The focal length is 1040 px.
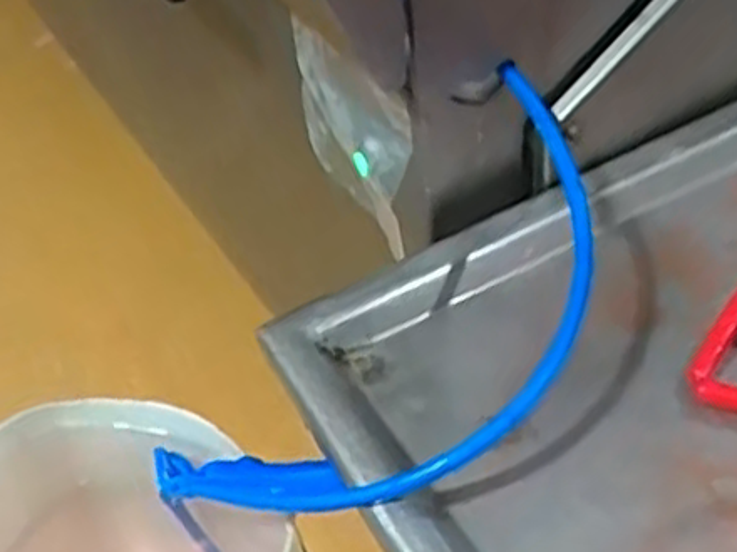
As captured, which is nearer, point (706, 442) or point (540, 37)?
point (706, 442)

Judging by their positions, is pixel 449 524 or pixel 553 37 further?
pixel 553 37

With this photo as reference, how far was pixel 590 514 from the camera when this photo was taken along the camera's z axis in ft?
2.225

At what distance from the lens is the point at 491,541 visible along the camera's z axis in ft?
2.187

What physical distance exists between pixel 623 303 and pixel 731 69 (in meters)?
0.258

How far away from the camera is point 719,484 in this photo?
2.248ft

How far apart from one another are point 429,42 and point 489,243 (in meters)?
0.182

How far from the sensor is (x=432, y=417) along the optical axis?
0.726 metres

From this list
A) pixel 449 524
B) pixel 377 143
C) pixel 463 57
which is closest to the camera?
pixel 449 524

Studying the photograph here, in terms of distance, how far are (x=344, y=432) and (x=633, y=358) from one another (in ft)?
0.704

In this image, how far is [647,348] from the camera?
0.748m

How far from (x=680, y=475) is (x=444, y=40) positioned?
13.29 inches

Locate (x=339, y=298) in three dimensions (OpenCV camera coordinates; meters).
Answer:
(-0.023, 0.017, 0.800)

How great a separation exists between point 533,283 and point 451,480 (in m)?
0.197

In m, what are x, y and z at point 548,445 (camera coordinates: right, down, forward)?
(0.124, 0.117, 0.719)

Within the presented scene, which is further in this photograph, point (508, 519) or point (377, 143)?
point (377, 143)

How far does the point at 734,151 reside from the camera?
89.4 cm

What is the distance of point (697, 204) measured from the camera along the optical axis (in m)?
0.858

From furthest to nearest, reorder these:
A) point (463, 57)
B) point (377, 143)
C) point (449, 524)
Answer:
point (377, 143)
point (463, 57)
point (449, 524)

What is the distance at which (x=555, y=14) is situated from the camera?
0.776 meters

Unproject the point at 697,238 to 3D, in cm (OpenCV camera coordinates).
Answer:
(26.2, -3.0, 83.0)

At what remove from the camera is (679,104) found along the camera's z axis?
88.6 centimetres
